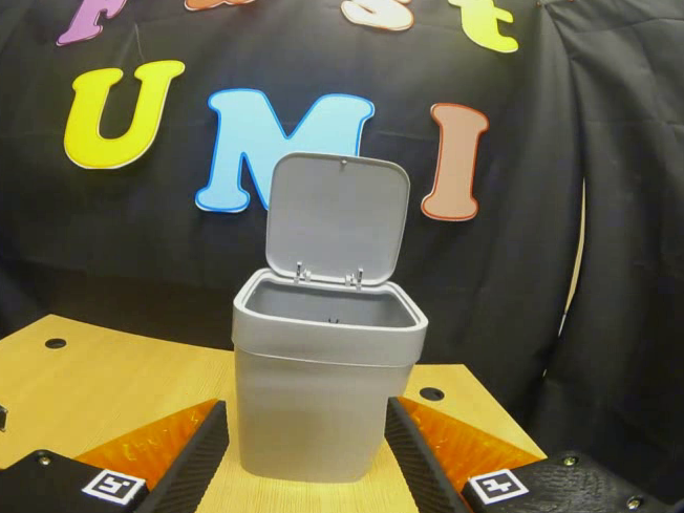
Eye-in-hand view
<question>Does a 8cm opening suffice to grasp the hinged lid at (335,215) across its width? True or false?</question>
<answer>false</answer>
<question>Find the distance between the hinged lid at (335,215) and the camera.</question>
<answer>roughly 43.6cm</answer>
